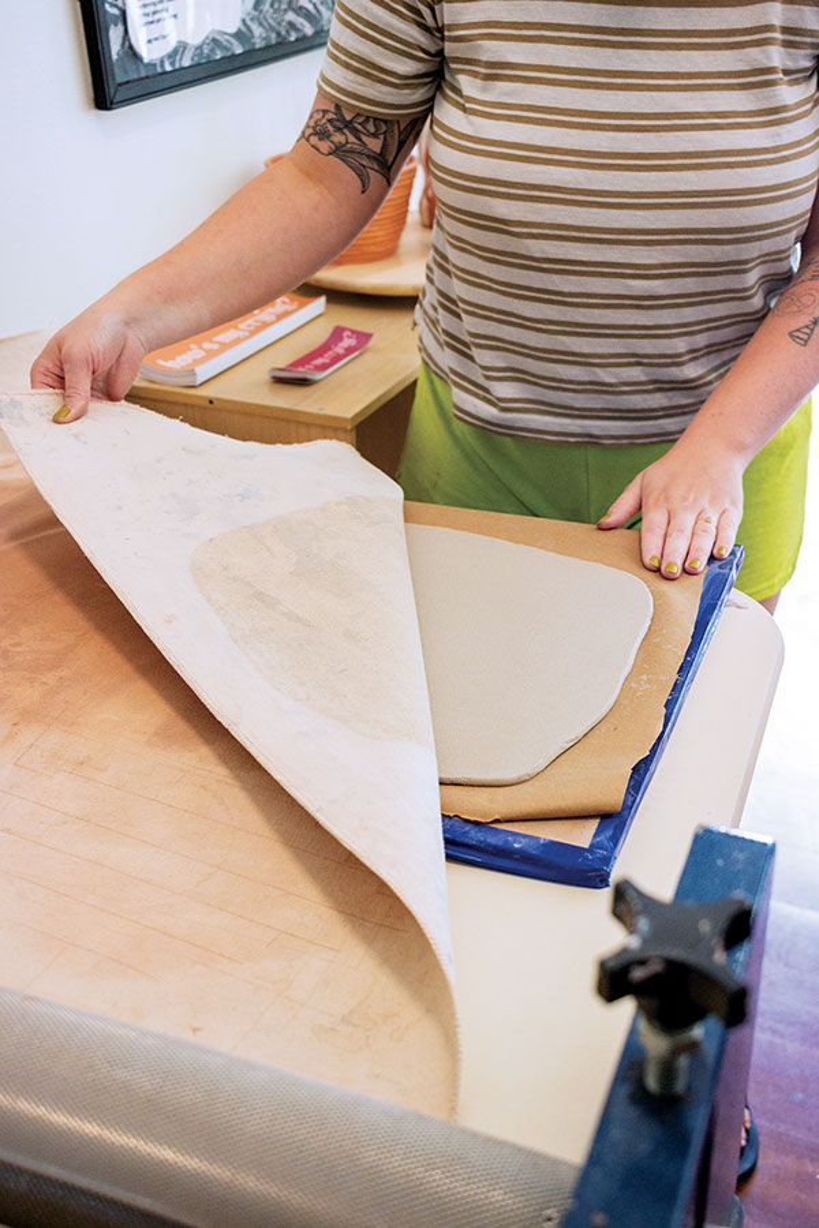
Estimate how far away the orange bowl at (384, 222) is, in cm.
199.3
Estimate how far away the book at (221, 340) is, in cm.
170.6
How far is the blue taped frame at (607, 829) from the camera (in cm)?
66.3
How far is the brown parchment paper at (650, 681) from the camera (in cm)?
74.4
